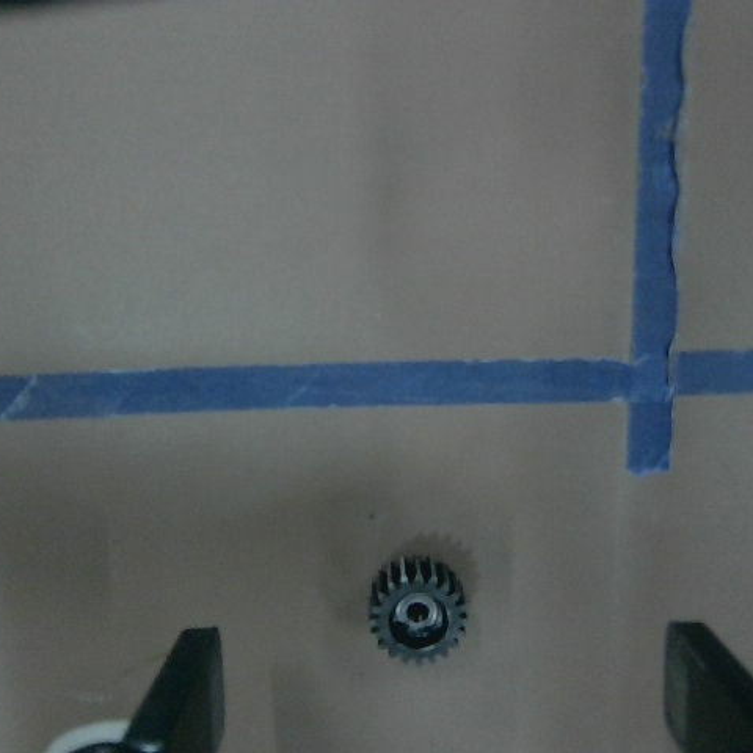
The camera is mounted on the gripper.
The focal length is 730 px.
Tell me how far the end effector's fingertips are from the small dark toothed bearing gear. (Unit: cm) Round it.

1 cm.

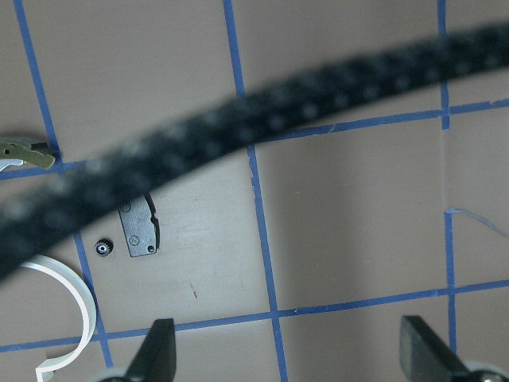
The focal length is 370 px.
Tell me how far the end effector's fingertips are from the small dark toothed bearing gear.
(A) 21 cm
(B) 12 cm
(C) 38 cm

(C) 38 cm

